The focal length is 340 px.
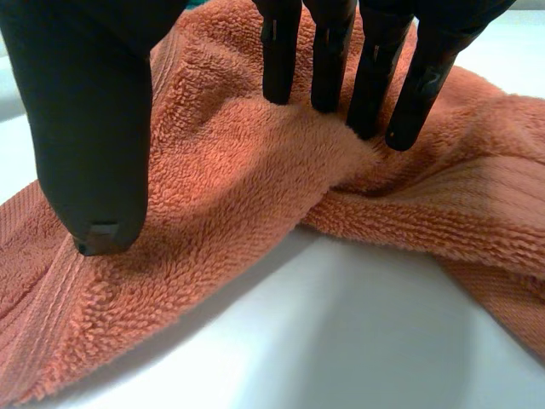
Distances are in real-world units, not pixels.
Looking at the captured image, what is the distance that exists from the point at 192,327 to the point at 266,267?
0.066 metres

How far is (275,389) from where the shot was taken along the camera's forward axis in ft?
0.663

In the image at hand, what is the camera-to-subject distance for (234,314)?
0.755 ft

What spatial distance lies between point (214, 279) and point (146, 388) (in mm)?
103

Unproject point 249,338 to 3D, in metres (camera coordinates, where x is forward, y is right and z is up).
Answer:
(0.222, -0.013, -0.091)

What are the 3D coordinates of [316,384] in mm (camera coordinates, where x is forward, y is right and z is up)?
(201, 28, -110)

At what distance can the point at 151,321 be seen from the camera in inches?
6.22

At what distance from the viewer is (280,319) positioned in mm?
228

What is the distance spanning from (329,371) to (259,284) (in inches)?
2.88

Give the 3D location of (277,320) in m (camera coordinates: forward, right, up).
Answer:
(0.227, 0.005, -0.081)

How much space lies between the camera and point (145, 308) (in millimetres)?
159

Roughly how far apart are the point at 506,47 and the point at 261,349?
40.9 centimetres

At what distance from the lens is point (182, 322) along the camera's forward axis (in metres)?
0.228

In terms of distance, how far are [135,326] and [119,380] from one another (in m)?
0.085

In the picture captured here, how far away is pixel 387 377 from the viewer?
0.648 ft

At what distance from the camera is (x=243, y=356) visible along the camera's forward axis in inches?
8.50

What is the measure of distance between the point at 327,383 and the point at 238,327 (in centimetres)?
6.7

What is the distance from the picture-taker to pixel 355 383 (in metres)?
0.198
